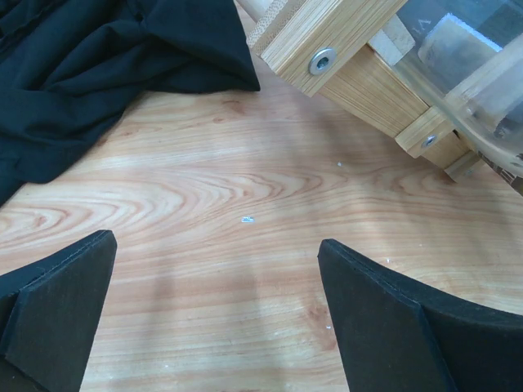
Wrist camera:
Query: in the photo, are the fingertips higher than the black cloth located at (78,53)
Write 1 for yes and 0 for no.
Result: 0
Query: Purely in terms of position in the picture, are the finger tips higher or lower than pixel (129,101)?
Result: lower
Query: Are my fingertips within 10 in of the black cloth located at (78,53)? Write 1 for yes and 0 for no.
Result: 1
